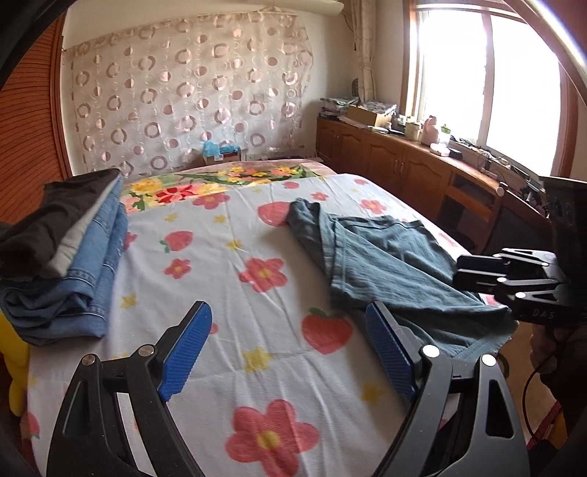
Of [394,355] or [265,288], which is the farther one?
[265,288]

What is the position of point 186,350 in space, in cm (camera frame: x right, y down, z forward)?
(-4.2, 4.2, 8.0)

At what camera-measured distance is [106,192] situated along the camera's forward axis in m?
0.242

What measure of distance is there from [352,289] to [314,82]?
232.8 centimetres

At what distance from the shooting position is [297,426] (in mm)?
139

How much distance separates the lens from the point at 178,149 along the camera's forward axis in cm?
174.2

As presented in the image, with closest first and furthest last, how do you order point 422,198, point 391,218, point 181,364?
point 181,364 → point 391,218 → point 422,198

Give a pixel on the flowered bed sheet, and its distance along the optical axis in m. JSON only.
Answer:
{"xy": [235, 279], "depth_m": 0.265}

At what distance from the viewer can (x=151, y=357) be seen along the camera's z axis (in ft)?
0.209

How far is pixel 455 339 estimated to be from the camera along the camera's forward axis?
0.185 meters

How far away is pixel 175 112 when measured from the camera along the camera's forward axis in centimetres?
153.1

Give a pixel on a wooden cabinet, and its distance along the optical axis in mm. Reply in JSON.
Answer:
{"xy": [404, 165], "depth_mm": 1357}

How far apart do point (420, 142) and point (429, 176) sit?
444mm

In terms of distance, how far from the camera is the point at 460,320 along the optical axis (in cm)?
20.2

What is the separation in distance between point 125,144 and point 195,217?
1904 mm

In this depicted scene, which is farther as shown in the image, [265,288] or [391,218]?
[391,218]

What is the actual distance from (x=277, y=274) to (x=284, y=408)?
157mm

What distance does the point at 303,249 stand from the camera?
311 millimetres

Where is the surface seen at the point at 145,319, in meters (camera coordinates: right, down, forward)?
(-0.159, 0.079, 0.209)
